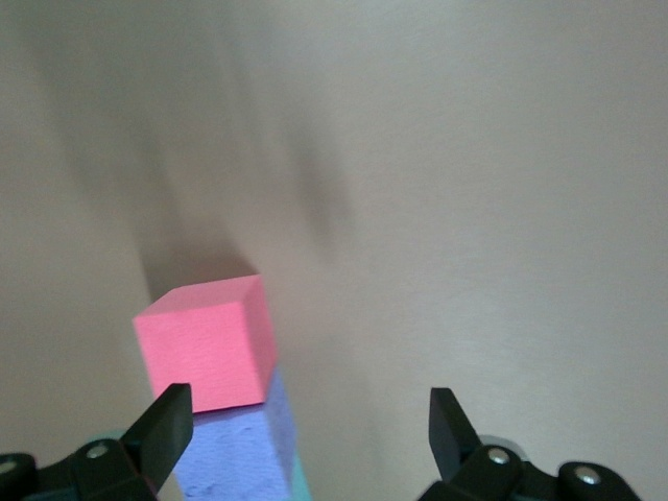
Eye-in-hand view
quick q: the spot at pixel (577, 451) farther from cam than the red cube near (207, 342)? Yes
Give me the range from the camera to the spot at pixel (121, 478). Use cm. 8.9 cm
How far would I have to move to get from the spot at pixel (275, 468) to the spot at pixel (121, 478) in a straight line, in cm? 15.9 cm
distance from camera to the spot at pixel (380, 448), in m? 0.293 m
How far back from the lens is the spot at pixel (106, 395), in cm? 28.9 cm
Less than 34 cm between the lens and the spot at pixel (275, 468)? Yes
